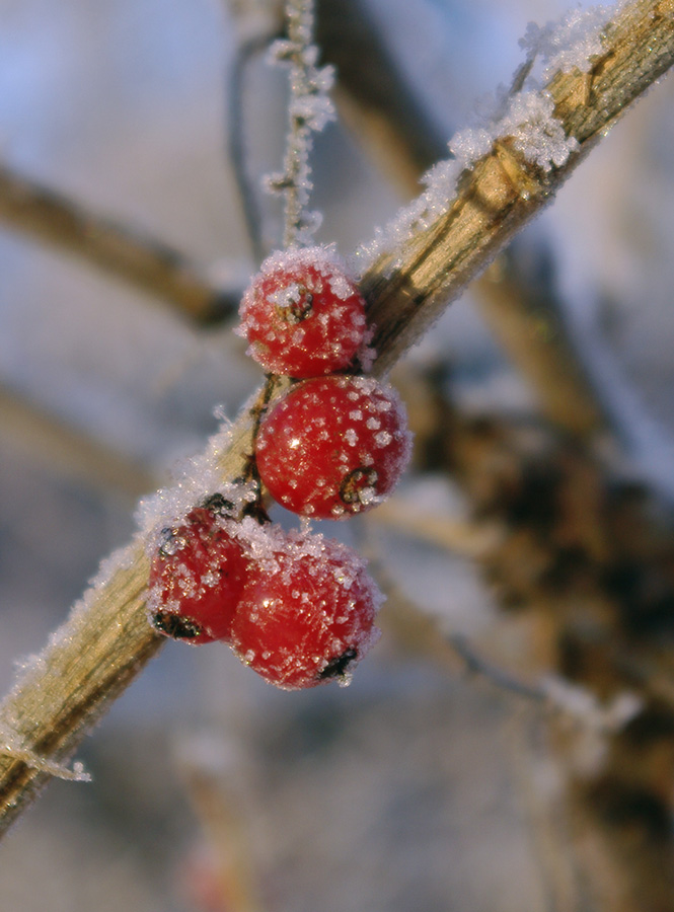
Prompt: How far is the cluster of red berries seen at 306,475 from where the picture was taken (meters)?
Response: About 0.051 meters

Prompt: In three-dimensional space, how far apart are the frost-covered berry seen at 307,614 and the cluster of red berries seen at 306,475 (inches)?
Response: About 0.3 inches

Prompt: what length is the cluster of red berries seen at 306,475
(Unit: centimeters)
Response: About 2.2 centimeters

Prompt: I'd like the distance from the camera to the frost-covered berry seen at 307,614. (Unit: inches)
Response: About 2.0 inches

